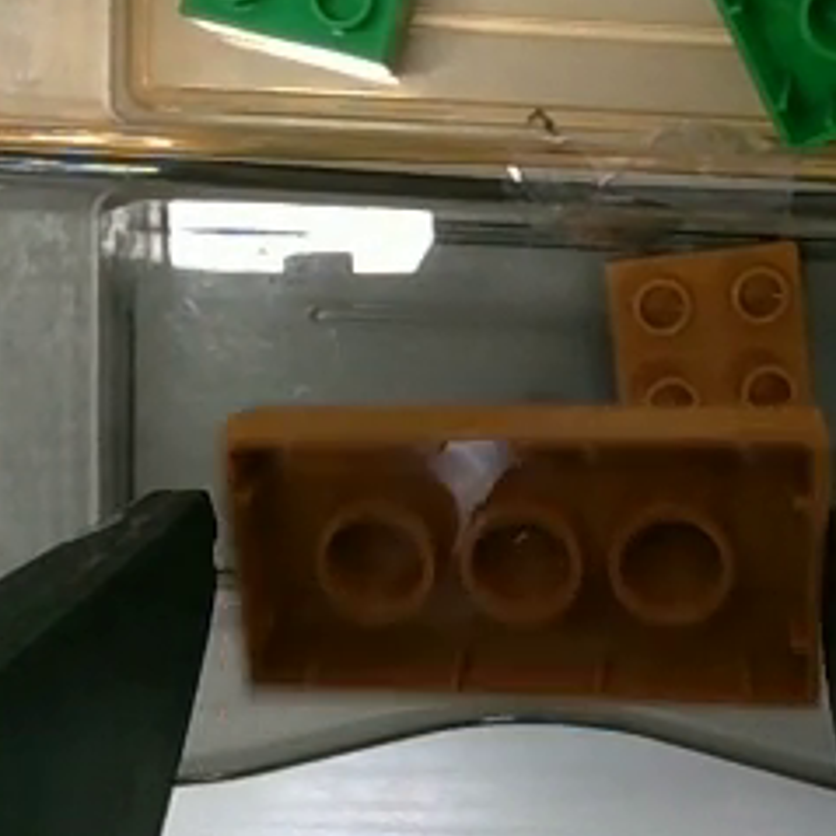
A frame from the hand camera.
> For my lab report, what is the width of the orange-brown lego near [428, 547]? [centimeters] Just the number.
2.9
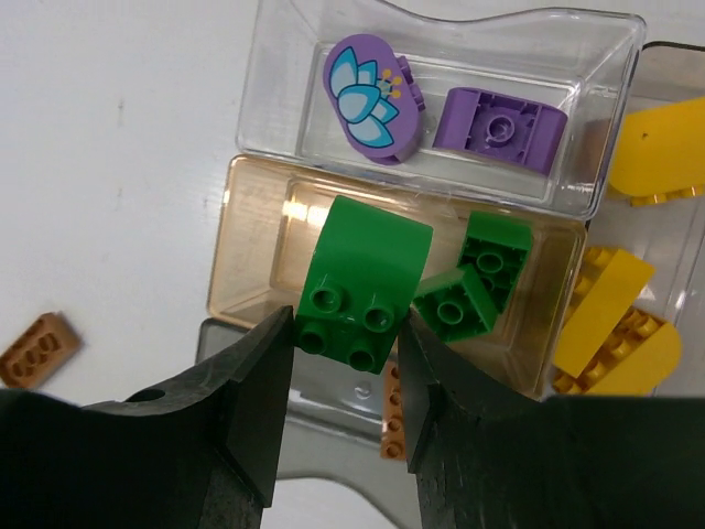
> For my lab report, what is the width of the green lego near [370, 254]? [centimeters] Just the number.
3.1
